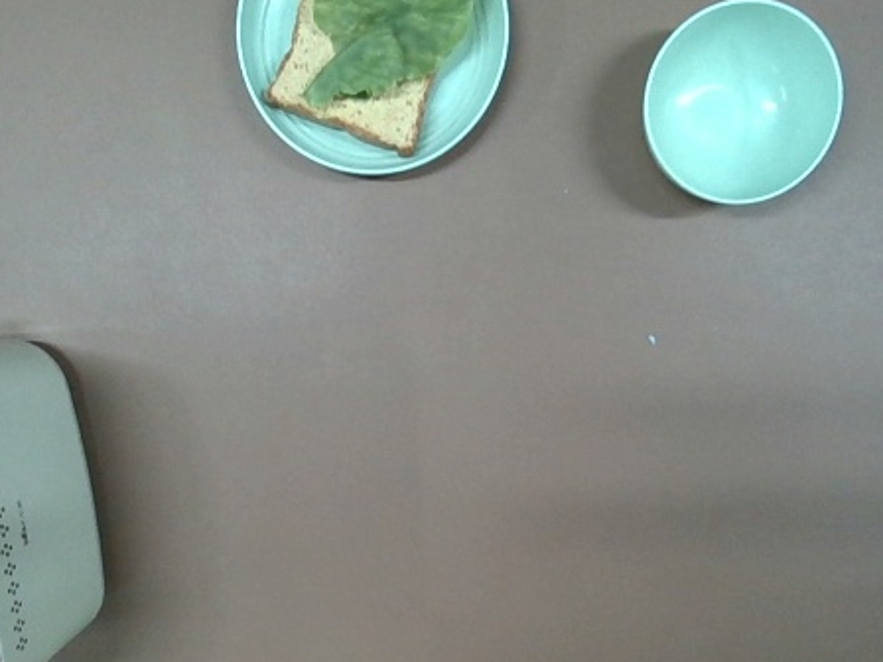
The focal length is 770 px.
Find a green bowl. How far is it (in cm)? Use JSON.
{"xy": [742, 95], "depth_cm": 55.7}
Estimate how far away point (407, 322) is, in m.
0.605
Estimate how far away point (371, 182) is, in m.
0.589
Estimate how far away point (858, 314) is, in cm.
59.1
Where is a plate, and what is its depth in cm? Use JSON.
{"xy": [472, 95], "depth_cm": 56.5}
